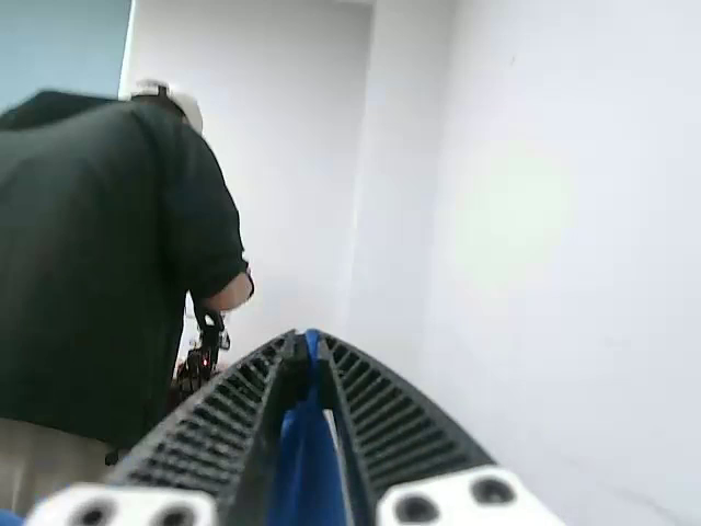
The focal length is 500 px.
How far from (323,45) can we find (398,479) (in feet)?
4.290

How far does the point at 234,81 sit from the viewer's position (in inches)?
49.61

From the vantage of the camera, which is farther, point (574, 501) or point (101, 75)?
point (101, 75)

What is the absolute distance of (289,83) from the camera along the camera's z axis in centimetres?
125.9

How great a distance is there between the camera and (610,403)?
1.868 feet

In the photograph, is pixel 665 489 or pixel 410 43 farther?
pixel 410 43

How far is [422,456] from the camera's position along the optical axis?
3.42 inches

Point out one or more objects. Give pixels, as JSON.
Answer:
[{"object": "blue shirt", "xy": [301, 449]}]

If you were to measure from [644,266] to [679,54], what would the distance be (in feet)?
0.729

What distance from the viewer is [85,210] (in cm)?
60.6

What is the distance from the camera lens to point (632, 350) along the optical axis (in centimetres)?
54.3

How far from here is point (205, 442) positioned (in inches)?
3.54

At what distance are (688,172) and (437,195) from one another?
0.638 m

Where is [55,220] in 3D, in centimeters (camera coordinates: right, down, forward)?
(-34.3, -4.2, 59.4)

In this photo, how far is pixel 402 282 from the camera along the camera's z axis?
113.1cm

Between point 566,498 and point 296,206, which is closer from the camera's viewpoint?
point 566,498

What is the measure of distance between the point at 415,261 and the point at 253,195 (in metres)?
0.440

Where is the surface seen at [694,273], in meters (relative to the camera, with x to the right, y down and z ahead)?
(0.336, 0.017, 0.477)
